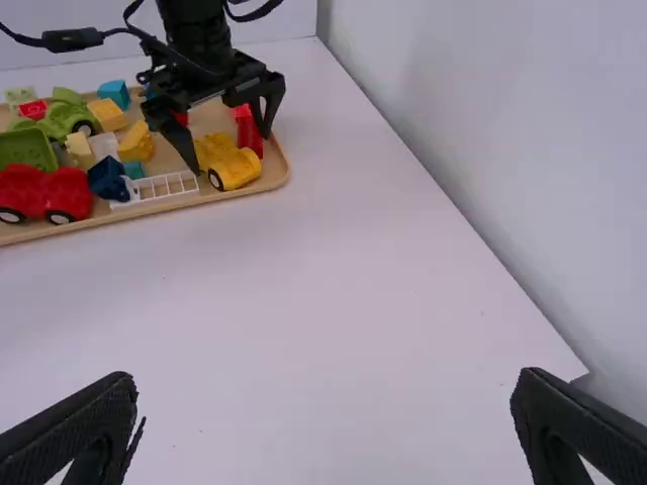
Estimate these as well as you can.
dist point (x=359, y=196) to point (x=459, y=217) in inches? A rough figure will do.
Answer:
5
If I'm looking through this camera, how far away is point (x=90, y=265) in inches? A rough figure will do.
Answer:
16
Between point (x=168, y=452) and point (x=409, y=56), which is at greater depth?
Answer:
point (x=409, y=56)
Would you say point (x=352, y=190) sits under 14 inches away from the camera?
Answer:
no
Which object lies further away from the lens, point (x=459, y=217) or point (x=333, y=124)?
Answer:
point (x=333, y=124)
